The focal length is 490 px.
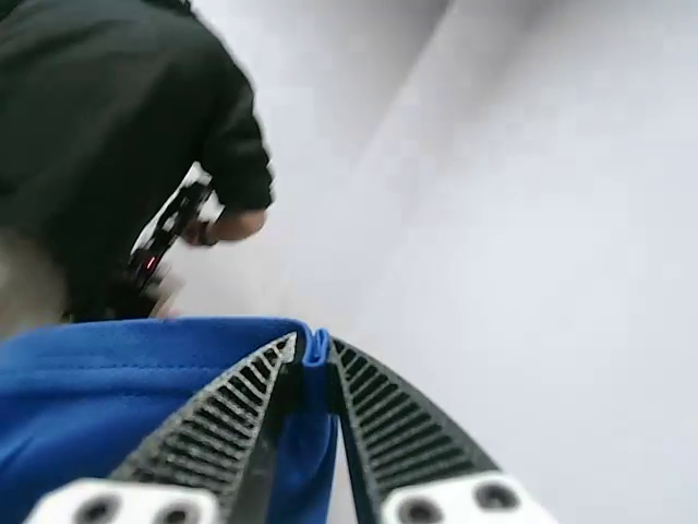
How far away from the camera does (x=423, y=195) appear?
1.564m

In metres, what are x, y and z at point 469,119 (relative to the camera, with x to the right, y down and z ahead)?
(0.404, -0.434, 1.580)

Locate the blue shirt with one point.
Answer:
(121,404)

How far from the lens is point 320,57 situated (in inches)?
73.73

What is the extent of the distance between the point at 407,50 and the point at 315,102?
460 mm

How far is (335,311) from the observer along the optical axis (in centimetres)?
162.7

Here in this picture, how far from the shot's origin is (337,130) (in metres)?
1.926

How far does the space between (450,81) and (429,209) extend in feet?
1.884

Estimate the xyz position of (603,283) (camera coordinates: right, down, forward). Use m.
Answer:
(0.475, 0.050, 0.905)

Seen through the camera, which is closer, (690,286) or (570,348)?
(690,286)

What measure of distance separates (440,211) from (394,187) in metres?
0.304

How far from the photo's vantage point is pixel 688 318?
0.748 m

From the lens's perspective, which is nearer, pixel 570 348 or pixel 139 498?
pixel 139 498

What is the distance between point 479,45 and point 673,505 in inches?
61.18

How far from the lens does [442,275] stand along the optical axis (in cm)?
129.7

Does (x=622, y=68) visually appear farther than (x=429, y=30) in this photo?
No

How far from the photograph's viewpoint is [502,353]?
1009 mm

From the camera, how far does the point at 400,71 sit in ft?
6.590
